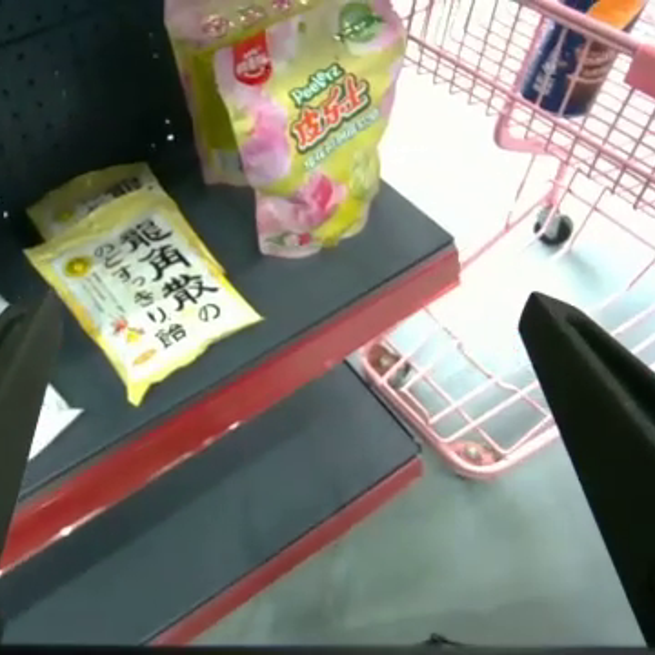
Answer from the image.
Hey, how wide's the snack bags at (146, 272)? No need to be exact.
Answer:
13 centimetres.
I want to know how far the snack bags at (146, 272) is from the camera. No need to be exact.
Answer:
53 centimetres.
